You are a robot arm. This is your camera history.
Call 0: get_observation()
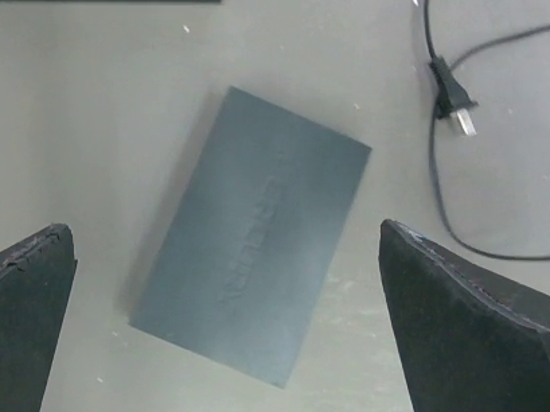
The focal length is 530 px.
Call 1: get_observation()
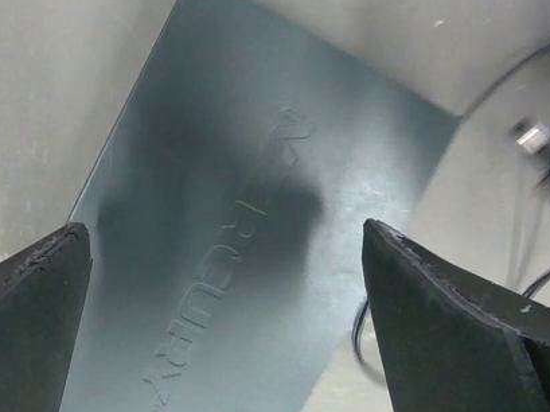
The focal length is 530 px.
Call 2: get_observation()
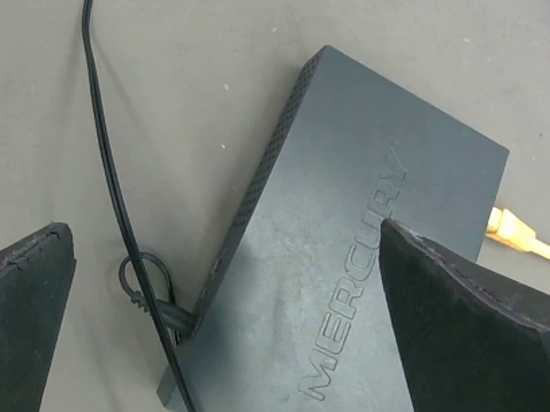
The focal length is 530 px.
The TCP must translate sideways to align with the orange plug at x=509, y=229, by 131 mm right.
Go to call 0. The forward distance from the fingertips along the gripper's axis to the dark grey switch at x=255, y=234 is 93 mm.
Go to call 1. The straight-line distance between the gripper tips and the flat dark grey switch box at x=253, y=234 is 21 mm.
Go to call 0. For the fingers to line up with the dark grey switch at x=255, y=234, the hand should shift 19 mm right.
